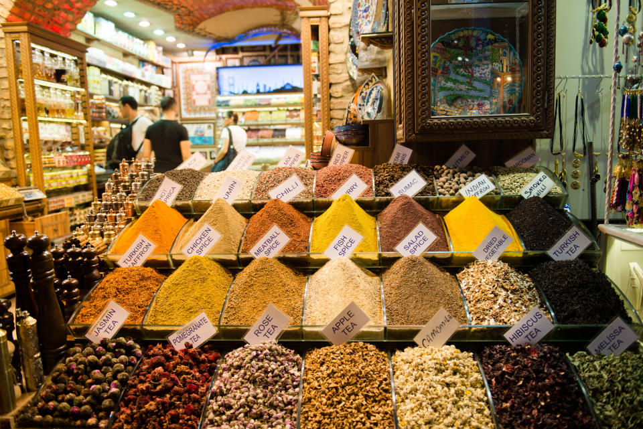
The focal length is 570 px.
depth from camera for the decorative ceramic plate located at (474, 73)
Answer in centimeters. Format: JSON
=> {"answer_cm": 198.9}
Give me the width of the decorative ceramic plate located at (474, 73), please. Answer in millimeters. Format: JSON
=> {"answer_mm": 299}
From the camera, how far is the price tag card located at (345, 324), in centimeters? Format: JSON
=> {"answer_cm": 153.4}
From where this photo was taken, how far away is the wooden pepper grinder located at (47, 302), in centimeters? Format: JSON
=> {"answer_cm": 153.3}
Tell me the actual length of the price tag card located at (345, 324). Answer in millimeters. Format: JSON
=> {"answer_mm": 118}
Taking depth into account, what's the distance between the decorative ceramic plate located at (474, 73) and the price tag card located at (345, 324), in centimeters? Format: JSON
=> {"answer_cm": 101.7}
